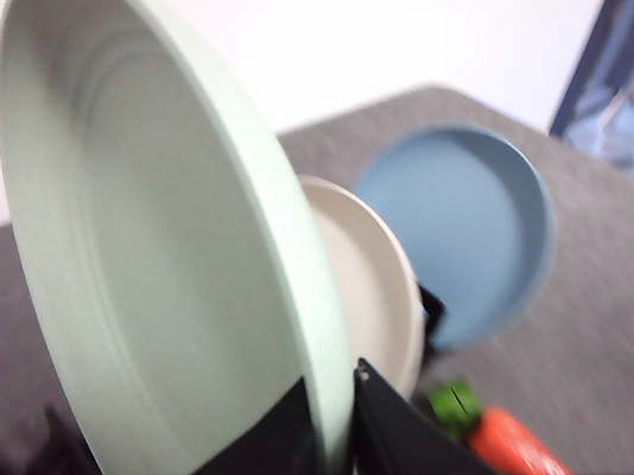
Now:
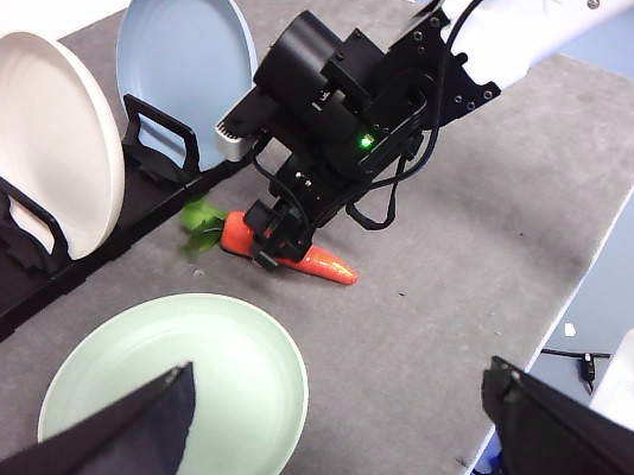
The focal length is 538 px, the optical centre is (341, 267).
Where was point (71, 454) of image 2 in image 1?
on the gripper
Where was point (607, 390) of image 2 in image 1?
out of view
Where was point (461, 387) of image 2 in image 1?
out of view
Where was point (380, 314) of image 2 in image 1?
out of view
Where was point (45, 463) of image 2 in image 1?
on the gripper
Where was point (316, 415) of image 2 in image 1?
out of view
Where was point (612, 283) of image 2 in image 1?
out of view
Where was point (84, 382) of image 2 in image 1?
out of view
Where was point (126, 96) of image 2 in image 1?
hidden
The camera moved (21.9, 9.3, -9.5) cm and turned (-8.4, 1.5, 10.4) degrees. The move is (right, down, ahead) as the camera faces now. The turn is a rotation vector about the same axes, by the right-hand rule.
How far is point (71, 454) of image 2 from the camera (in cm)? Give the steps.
Match in image 1: it moves with the camera, so can't triangulate
Depth by eye ≈ 8.7 cm
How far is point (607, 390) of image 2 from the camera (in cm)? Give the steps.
Match in image 1: out of view, so can't triangulate
Depth by eye ≈ 45.9 cm
